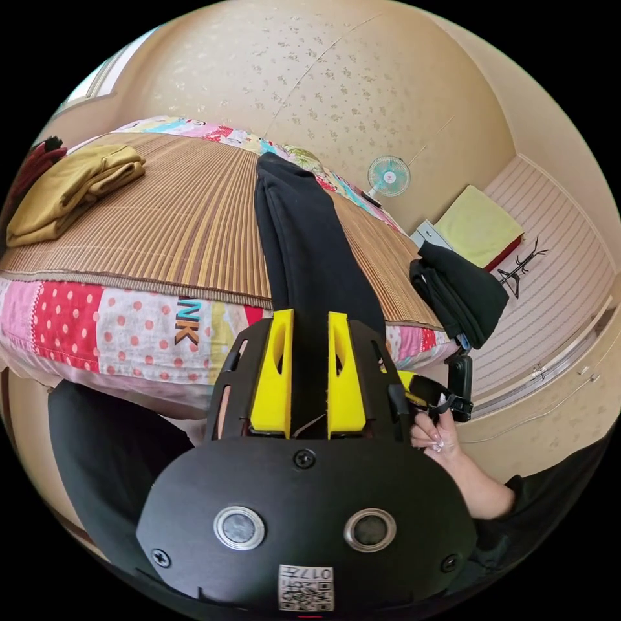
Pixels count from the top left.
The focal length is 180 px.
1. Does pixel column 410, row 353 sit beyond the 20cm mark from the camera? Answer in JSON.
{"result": true}
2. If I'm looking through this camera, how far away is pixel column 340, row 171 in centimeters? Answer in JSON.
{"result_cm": 136.7}
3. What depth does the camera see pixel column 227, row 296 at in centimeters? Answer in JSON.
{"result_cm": 19.5}
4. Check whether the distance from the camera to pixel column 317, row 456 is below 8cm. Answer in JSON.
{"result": true}
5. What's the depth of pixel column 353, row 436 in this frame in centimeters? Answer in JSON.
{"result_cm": 6.0}
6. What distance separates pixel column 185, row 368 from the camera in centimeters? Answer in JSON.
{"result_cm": 16.2}
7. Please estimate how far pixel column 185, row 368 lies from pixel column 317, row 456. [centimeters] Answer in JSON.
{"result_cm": 17.7}
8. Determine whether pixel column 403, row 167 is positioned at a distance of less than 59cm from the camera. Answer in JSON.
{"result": false}
